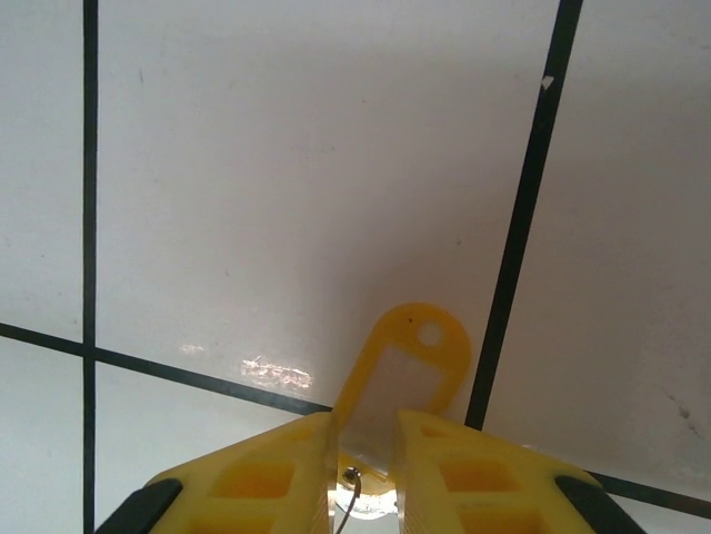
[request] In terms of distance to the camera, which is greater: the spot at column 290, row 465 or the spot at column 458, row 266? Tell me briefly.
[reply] The spot at column 458, row 266, I'd say.
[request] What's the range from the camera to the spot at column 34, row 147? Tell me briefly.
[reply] Roughly 10.7 cm from the viewpoint.
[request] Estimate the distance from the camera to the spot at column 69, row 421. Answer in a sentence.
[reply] The depth is 12.2 cm.
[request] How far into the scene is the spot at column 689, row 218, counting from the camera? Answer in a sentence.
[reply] It's about 8.0 cm away.
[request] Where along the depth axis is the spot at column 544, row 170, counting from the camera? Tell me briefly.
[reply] Looks like 8.4 cm.
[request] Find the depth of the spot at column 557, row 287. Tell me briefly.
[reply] Close to 8.7 cm.
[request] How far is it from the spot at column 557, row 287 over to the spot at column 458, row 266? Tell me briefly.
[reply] approx 2.0 cm
